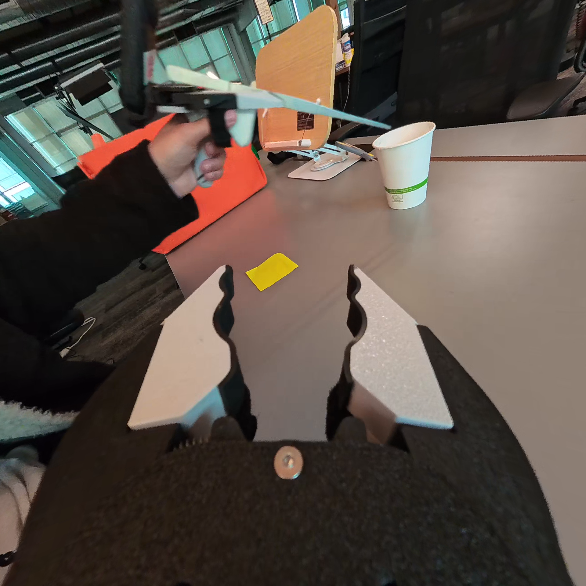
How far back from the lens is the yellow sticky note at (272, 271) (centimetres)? about 44.3 centimetres
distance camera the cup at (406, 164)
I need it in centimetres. about 37.5 centimetres
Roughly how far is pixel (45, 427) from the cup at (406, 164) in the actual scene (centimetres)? about 58.9 centimetres
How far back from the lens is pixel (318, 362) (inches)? about 10.8 inches
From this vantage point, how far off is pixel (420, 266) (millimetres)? about 322 millimetres
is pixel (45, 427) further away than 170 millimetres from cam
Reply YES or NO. YES
